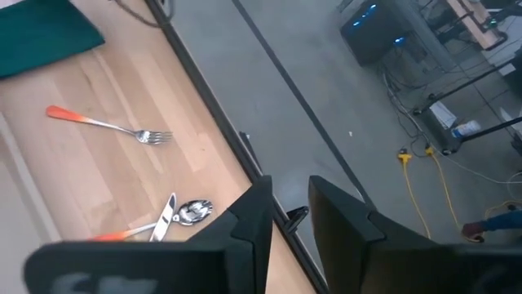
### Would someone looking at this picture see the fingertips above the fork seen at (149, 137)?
No.

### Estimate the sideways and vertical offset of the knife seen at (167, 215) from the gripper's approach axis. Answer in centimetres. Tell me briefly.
Shift 17.2cm left and 21.9cm down.

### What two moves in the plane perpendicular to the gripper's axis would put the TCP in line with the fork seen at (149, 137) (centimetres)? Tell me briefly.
The gripper should go 22.1cm left and 10.7cm down.

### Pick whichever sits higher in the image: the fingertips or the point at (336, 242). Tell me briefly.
In the image, the fingertips appear higher than the point at (336, 242).

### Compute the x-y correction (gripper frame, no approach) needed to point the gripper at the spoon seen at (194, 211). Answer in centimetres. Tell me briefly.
Move the gripper 12.7cm left and 21.7cm down.

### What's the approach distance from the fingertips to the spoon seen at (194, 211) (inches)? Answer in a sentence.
Only counting the approach direction, the spoon seen at (194, 211) is forward of the fingertip plane by 11.8in.

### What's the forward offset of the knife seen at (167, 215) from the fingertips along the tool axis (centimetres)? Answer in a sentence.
Counting only the direction the gripper points, the knife seen at (167, 215) is ahead of the jaw tips by 28.9cm.

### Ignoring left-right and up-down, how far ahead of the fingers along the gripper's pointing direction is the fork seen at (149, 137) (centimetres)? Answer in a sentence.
The fingertips would come level with the fork seen at (149, 137) after a forward move of 37.7cm.

